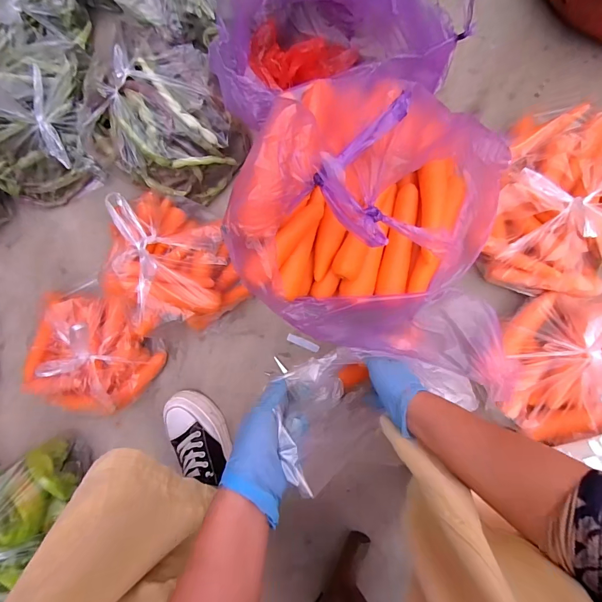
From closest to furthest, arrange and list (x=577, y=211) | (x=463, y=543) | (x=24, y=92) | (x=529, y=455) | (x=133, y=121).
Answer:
(x=463, y=543), (x=529, y=455), (x=577, y=211), (x=133, y=121), (x=24, y=92)

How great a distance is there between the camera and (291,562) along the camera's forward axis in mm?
655

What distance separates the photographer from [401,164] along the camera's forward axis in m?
0.318

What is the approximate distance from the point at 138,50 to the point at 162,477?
640 mm

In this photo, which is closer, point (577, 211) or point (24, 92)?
point (577, 211)

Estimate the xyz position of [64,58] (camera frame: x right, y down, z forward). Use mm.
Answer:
(-384, -393, 595)

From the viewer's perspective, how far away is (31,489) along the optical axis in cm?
62.4

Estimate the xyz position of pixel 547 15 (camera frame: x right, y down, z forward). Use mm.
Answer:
(382, -443, 570)

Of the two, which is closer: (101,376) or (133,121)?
(133,121)

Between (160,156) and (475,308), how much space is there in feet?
1.665

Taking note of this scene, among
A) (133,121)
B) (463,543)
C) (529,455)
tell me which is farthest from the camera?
(133,121)

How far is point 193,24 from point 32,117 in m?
0.310

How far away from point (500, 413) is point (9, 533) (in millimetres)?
805

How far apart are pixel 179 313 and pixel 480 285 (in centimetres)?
47.8

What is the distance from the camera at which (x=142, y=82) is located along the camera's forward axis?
54.7 cm

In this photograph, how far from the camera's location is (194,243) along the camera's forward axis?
574 millimetres

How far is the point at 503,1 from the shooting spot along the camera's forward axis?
0.579 metres

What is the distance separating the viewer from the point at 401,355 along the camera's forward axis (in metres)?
0.469

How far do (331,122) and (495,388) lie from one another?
1.197 ft

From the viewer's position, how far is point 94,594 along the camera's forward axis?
1.052 feet

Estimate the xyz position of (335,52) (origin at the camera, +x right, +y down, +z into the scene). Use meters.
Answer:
(0.056, -0.409, 0.606)

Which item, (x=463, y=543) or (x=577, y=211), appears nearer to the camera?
(x=463, y=543)

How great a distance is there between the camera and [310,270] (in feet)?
1.415
